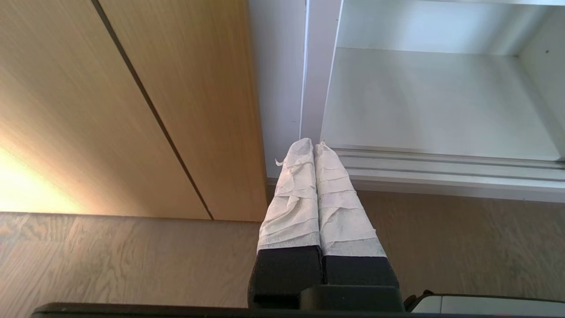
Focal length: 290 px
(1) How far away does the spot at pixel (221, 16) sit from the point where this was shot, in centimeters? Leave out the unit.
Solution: 30.4
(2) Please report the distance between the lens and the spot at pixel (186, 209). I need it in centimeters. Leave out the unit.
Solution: 73.1
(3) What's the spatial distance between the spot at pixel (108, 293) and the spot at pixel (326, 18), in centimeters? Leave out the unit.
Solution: 79.2
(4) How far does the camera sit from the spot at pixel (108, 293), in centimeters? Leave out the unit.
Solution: 71.9
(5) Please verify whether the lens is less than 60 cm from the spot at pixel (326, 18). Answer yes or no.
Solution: yes
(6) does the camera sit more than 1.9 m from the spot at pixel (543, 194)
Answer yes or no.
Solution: no
